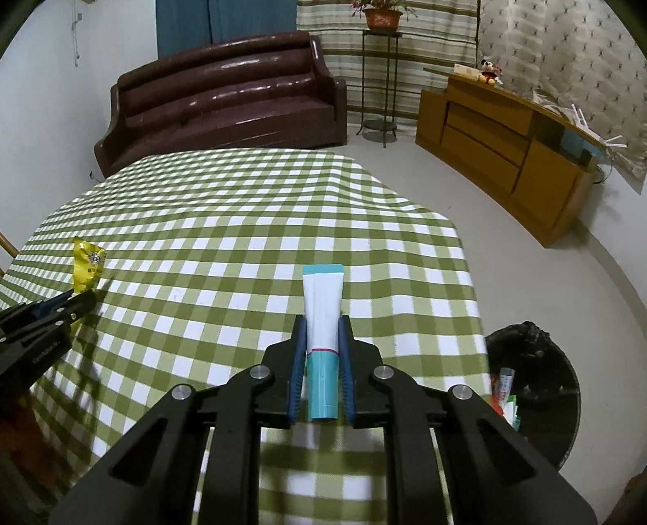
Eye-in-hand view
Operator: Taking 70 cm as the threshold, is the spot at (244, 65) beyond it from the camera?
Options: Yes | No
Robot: Yes
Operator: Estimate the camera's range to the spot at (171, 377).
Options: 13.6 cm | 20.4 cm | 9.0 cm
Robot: 13.6 cm
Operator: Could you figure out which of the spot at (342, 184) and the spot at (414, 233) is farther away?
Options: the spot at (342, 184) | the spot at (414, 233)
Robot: the spot at (342, 184)
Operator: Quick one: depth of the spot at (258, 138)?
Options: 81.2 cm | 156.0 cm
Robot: 156.0 cm
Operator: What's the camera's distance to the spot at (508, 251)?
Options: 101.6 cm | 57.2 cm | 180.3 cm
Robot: 101.6 cm
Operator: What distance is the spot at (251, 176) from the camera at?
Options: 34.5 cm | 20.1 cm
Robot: 34.5 cm
